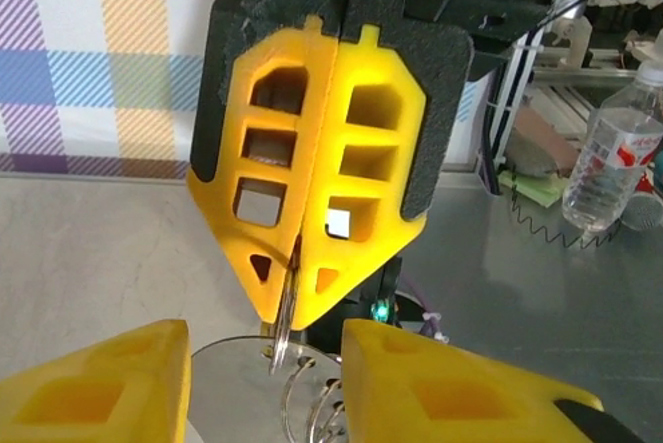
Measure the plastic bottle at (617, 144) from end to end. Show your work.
Physical span ≈ 22.6 cm
Endpoints: (575, 223), (661, 65)
Apparent span = √((661 − 575)² + (223 − 65)²) = 180 px
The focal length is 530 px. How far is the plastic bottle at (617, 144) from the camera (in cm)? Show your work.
Distance from the camera = focal length × physical span / apparent span = 530 × 22.6 / 180 = 66.5 cm
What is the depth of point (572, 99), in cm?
103.9
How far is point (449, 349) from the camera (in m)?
0.078
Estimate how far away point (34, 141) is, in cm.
82.6
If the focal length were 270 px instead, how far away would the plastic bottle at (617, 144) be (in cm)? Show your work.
Distance from the camera = focal length × physical span / apparent span = 270 × 22.6 / 180 = 33.9 cm
